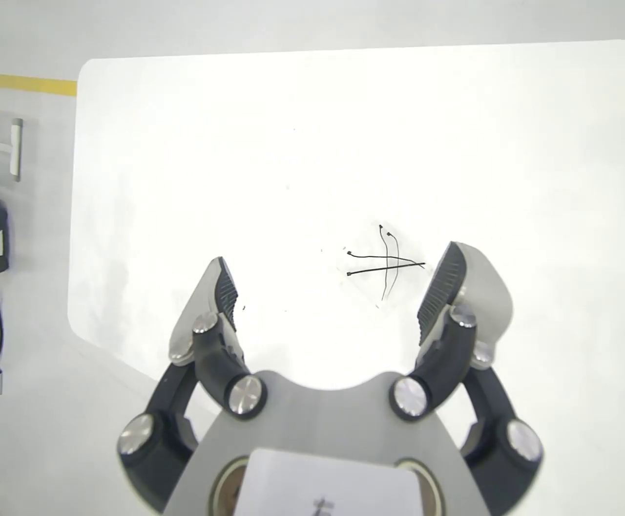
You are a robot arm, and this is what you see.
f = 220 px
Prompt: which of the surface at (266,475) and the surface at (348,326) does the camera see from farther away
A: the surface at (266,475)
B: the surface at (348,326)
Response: B: the surface at (348,326)

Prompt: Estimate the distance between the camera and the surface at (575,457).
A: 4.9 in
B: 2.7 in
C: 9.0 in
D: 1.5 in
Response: C: 9.0 in

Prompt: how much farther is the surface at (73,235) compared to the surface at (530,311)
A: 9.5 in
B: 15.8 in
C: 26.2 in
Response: A: 9.5 in

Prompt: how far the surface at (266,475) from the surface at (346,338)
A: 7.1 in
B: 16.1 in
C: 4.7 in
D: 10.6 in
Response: D: 10.6 in

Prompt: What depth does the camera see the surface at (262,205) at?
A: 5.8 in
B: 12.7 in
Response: B: 12.7 in

